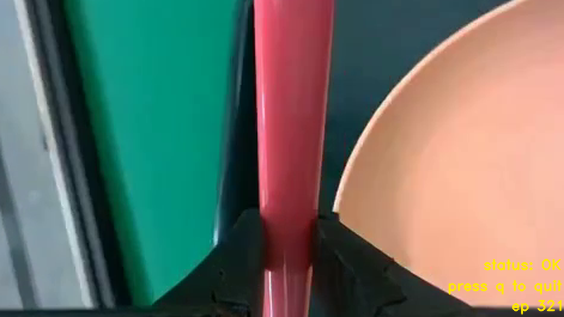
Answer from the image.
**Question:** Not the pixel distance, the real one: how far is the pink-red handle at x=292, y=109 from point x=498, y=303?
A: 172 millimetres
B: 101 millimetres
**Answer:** A

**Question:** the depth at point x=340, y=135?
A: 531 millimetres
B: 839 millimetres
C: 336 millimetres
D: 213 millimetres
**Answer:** D

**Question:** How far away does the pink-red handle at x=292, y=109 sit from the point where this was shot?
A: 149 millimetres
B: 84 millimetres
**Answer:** B

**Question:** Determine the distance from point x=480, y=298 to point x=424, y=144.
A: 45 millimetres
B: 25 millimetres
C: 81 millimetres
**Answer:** C

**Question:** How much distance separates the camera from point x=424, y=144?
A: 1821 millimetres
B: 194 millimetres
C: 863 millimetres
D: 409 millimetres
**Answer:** B

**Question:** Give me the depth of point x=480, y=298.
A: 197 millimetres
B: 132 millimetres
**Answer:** A

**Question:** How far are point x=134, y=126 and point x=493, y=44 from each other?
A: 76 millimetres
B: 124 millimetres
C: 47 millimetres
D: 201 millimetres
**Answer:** D

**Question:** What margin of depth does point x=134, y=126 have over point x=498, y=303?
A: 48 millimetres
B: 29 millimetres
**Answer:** A

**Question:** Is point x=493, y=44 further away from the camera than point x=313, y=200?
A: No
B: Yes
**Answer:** B

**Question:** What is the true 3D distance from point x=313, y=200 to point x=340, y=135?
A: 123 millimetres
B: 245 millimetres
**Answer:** A

